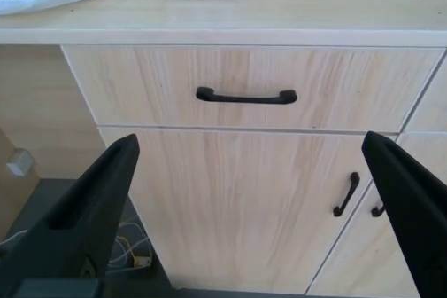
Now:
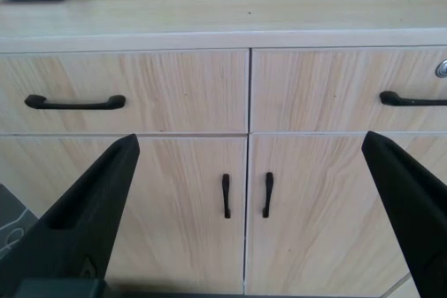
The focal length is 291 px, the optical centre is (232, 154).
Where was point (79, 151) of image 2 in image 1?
[221, 144]
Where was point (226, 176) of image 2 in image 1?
[355, 174]
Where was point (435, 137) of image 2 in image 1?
out of view
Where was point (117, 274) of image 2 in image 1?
[182, 270]
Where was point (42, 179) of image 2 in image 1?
[164, 172]
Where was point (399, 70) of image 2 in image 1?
out of view
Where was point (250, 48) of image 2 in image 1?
out of view
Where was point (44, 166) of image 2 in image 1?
[176, 159]
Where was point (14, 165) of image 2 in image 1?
[146, 157]
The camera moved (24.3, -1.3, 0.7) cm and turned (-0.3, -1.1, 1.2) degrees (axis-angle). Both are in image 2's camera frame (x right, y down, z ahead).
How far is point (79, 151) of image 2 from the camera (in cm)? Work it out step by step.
In image 1: (221, 144)
Lens distortion: small
Without the rotation = (221, 144) rotated by (0.3, 1.1, -1.2) degrees = (226, 143)
Shift in x = 226 - 79 = 147 px
Pixels from centre = 226 - 232 = -6 px
Depth = (focal length * move right - pixels from centre * move ahead) / shift = (291 * 24.3 - (-6) * 0.7) / 147 = (7071.3 - (-4.2)) / 147 = 7075.5 / 147 = 48.1 cm
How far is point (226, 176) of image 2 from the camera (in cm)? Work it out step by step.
In image 1: (355, 174)
Lens distortion: small
Without the rotation = (355, 174) rotated by (0.3, 1.1, -1.2) degrees = (362, 170)
Shift in x = 362 - 226 = 136 px
Pixels from centre = 362 - 232 = 130 px
Depth = (focal length * move right - pixels from centre * move ahead) / shift = (291 * 24.3 - 130 * 0.7) / 136 = (7071.3 - 91) / 136 = 6980.3 / 136 = 51.3 cm
